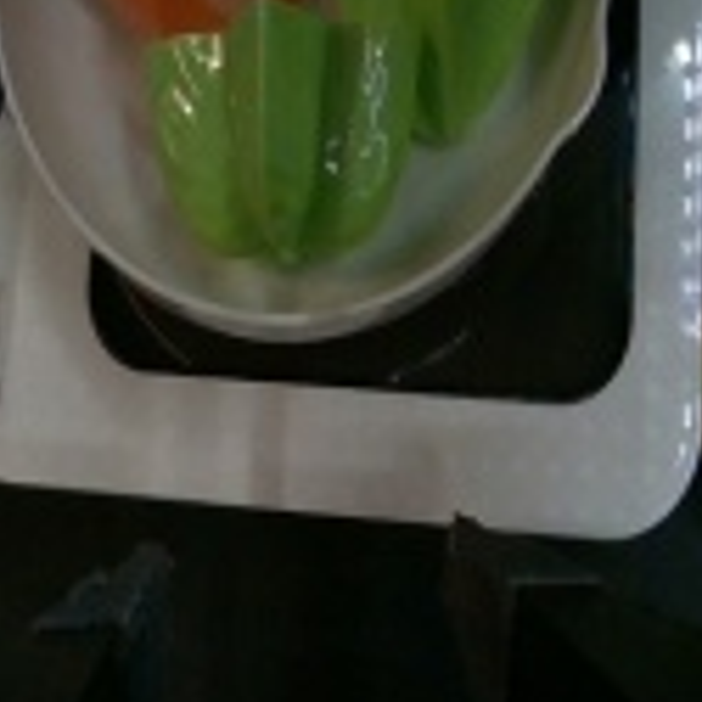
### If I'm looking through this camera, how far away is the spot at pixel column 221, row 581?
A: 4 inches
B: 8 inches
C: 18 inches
B: 8 inches

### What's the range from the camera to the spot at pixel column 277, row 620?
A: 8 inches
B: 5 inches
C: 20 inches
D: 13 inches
A: 8 inches

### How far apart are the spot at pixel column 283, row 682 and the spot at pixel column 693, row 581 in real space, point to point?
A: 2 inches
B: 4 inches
B: 4 inches

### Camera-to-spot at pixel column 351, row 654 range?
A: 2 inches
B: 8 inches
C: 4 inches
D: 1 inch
B: 8 inches

